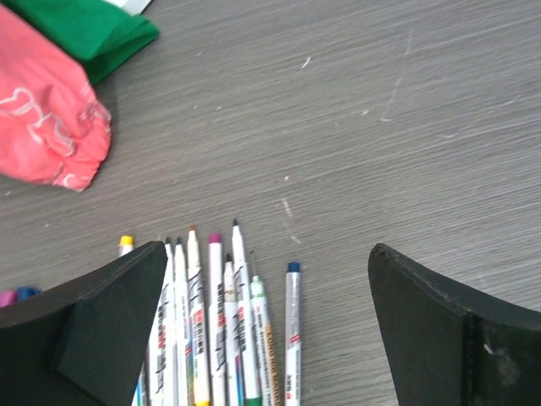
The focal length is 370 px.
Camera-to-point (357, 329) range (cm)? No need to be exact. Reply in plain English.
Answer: The z-distance from the camera to point (357, 329) is 25 cm.
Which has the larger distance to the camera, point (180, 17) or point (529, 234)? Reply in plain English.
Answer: Of point (180, 17) and point (529, 234), the camera is farther from point (180, 17).
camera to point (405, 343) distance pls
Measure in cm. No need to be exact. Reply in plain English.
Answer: Along the camera's viewing axis, point (405, 343) is 11 cm out.
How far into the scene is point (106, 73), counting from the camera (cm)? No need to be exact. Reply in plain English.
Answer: The camera's distance to point (106, 73) comes out to 34 cm.
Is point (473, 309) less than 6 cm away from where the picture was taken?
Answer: No.
